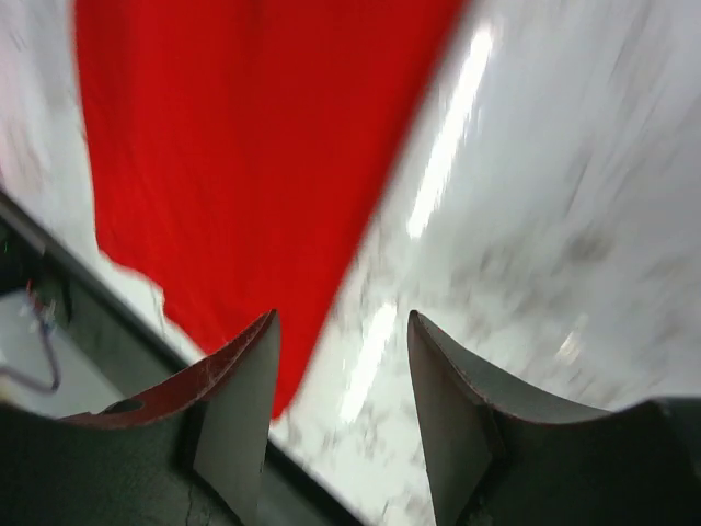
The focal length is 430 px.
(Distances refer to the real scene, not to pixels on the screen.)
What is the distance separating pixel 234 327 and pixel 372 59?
0.19 meters

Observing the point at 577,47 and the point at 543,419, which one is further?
the point at 577,47

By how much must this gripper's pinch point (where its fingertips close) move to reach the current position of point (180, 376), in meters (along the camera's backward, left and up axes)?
(0.056, 0.035, -0.004)

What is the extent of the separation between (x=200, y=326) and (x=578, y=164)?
257 millimetres

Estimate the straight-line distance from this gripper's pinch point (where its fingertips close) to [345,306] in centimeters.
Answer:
7.5

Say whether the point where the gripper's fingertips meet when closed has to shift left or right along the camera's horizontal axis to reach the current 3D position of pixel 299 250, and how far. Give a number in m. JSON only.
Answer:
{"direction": "left", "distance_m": 0.024}

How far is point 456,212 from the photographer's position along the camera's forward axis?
0.565ft

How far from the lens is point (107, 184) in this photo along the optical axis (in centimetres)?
31.4

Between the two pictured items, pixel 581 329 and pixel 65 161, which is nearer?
pixel 581 329

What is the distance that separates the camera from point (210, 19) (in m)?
0.20

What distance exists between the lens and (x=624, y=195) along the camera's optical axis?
0.14m

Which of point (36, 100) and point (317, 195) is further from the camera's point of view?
point (36, 100)

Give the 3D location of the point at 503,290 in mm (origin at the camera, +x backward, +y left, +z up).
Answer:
(-171, -62, -11)

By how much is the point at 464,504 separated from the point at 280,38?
7.10 inches

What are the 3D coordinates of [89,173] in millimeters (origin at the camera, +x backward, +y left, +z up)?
(-333, 204, 71)

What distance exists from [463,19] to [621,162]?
0.07 metres

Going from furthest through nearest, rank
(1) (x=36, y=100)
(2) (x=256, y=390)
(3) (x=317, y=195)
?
(1) (x=36, y=100) > (3) (x=317, y=195) > (2) (x=256, y=390)

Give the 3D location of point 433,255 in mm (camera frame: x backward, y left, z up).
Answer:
(-185, -36, 4)

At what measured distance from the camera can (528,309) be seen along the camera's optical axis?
167 millimetres

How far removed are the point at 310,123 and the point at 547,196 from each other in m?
0.10

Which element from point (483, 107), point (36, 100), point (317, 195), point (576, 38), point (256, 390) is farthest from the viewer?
point (36, 100)

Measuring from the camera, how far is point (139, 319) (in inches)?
14.59

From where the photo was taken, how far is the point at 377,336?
218 mm

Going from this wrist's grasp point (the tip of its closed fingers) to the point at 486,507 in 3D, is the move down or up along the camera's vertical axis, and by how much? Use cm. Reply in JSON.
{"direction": "down", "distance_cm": 2.0}

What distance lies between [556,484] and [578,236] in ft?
0.39

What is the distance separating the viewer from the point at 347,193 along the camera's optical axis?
19.4cm

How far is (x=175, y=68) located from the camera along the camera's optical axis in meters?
0.23
